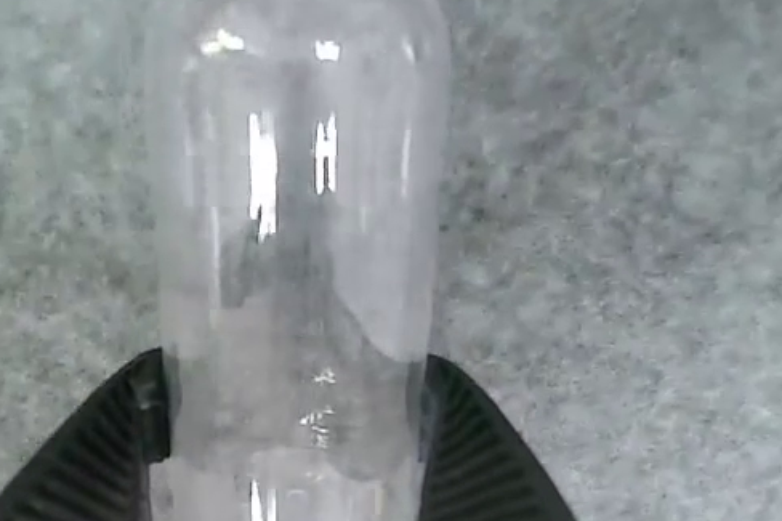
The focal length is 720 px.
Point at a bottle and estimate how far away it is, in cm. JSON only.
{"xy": [298, 40], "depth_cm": 10.4}
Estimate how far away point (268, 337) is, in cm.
12.1
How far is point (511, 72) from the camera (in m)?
0.120
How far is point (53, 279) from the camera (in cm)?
12.8
